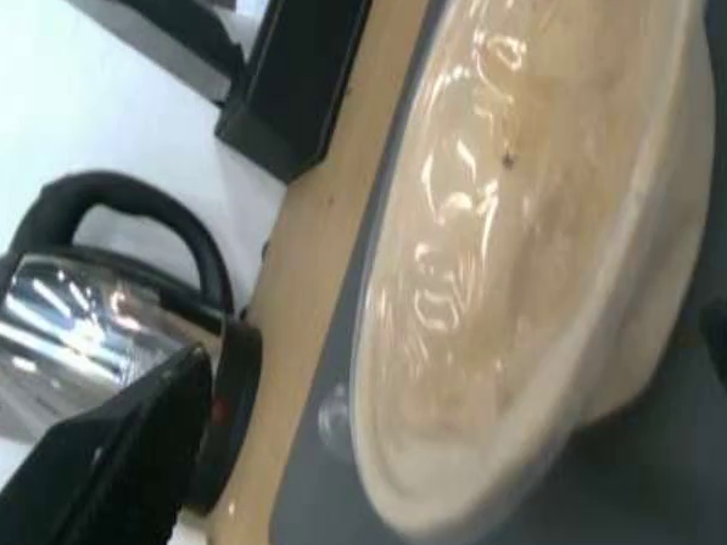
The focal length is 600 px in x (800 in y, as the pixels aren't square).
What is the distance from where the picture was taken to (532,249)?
221mm

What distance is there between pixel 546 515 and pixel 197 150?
1.858ft

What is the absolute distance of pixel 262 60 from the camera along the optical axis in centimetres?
59.8

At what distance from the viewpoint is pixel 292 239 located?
2.069ft

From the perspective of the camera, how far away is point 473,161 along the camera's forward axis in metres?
0.238

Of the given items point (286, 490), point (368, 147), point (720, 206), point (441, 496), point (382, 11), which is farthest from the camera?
point (382, 11)

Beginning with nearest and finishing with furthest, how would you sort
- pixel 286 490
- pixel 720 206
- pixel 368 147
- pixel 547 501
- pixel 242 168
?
1. pixel 720 206
2. pixel 547 501
3. pixel 286 490
4. pixel 368 147
5. pixel 242 168

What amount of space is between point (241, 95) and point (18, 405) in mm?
288

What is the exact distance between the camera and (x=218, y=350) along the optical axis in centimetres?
56.7

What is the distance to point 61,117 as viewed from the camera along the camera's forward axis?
2.046ft

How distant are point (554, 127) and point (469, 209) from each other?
43 mm

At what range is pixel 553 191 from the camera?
8.93 inches

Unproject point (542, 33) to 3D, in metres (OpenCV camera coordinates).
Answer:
(0.072, -0.072, 0.233)

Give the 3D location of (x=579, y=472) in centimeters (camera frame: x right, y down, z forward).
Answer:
(7.5, 5.2, 19.9)

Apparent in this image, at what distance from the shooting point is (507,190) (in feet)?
0.767

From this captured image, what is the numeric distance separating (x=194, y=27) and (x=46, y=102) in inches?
9.27

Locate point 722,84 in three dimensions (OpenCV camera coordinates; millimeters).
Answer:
(123, -48, 194)

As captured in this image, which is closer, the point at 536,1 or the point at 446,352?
the point at 446,352

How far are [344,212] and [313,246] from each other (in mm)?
58

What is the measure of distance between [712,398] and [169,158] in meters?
0.610

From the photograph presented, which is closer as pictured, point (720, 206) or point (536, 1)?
point (720, 206)

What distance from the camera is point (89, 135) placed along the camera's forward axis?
0.636m

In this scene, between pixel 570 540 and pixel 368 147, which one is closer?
pixel 570 540
